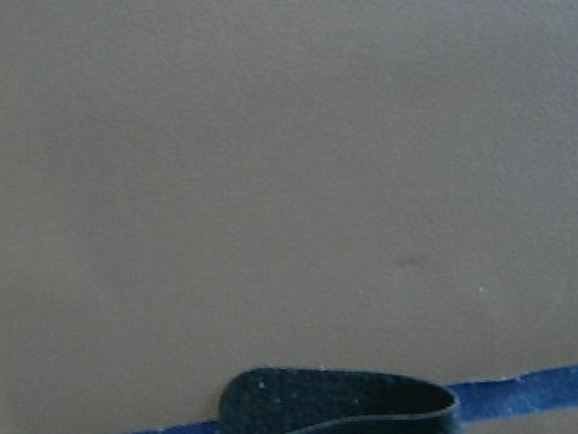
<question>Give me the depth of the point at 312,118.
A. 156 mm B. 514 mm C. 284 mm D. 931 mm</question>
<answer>A.</answer>
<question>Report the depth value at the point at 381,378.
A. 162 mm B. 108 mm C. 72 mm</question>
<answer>A.</answer>
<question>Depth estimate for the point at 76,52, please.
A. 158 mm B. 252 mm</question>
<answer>A.</answer>
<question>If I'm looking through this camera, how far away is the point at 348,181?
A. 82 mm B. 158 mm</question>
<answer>B.</answer>
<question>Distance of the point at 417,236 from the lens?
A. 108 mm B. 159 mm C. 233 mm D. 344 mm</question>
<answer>B.</answer>
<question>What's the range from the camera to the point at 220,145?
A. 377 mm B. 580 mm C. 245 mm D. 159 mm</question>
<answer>D.</answer>
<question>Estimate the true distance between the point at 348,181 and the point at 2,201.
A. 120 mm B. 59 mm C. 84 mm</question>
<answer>C.</answer>
